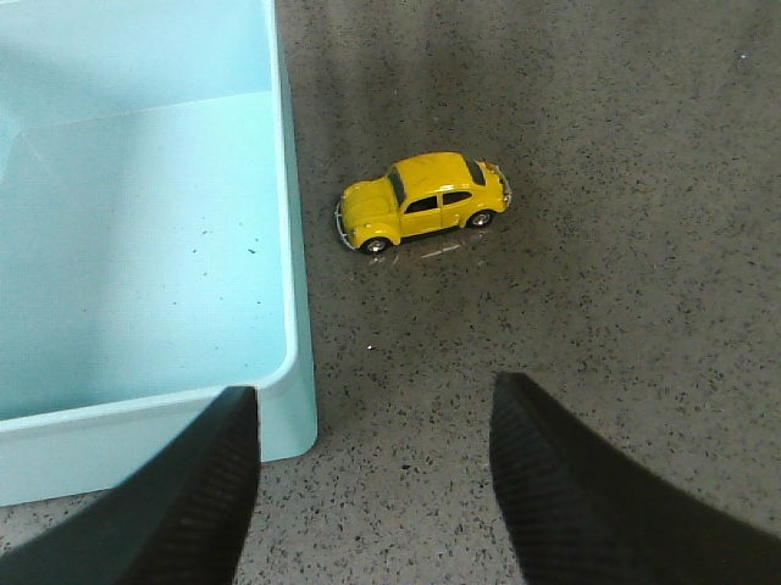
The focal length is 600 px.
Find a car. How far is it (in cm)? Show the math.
Location: (435, 191)
Endpoints: (336, 220), (504, 178)
Apparent size = √((504 − 336)² + (220 − 178)²) = 173 px
Real size ≈ 11.1 cm
Depth = focal length × real size ÷ apparent size = 600 × 11.1 ÷ 173 = 38.5 cm
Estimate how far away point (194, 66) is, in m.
0.46
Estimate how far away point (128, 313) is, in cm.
36.7
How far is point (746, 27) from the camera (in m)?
0.48
